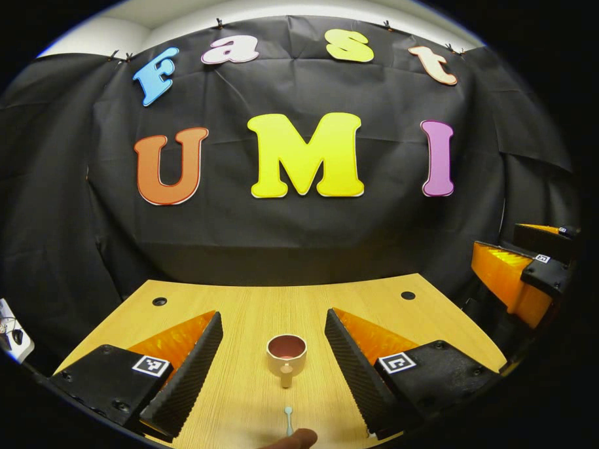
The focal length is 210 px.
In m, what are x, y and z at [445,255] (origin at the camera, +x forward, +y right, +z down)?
(0.594, 0.514, 0.117)

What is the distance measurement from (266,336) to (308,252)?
0.968ft

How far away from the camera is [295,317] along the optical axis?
1.556 ft

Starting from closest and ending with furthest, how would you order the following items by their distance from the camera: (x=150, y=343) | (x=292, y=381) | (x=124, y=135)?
(x=150, y=343) < (x=292, y=381) < (x=124, y=135)

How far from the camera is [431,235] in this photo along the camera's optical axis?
610 mm

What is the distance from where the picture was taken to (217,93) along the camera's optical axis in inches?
18.82

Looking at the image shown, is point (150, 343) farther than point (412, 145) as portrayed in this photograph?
No

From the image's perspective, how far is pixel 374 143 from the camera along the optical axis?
0.560m

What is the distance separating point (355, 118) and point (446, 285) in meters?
0.716

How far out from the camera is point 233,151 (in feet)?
1.731

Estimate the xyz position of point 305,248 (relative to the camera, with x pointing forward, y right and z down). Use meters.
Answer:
(0.601, 0.018, 0.078)

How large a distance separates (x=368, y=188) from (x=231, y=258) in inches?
18.37

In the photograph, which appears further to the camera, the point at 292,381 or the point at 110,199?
the point at 110,199

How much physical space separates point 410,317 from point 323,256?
329 millimetres

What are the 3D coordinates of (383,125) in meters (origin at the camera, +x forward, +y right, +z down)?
(0.552, 0.273, -0.347)

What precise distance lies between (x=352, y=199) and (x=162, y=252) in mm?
609

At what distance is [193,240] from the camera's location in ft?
1.820

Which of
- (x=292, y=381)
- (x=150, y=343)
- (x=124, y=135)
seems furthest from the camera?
(x=124, y=135)

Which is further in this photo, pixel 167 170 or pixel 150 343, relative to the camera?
pixel 167 170

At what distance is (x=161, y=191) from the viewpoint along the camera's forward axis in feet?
1.689

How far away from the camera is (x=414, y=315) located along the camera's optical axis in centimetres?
45.4

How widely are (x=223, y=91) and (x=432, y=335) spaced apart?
0.940 meters

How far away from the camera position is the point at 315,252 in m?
0.607
